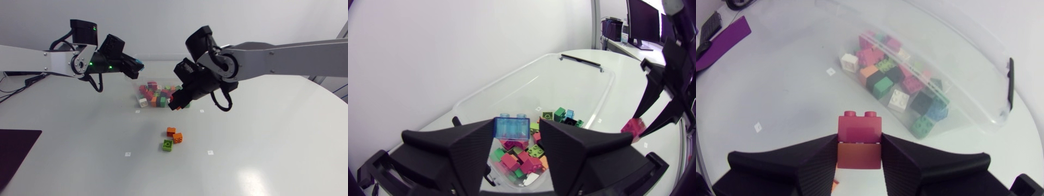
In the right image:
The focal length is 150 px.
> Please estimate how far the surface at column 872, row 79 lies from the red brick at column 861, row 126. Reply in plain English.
As the crow flies, the surface at column 872, row 79 to the red brick at column 861, row 126 is 0.147 metres.
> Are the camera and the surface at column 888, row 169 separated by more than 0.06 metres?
yes
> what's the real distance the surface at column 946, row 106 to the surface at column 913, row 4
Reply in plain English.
distance from the surface at column 946, row 106 to the surface at column 913, row 4 is roughly 0.216 metres
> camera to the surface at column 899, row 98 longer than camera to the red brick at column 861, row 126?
yes
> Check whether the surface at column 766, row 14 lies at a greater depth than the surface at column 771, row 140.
yes
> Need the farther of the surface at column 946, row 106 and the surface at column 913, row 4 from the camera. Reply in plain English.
Ranking the surface at column 946, row 106 and the surface at column 913, row 4 by depth, the farther comes out as the surface at column 913, row 4.
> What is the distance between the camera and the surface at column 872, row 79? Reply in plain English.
Seen from the camera, the surface at column 872, row 79 lies at a depth of 0.243 metres.
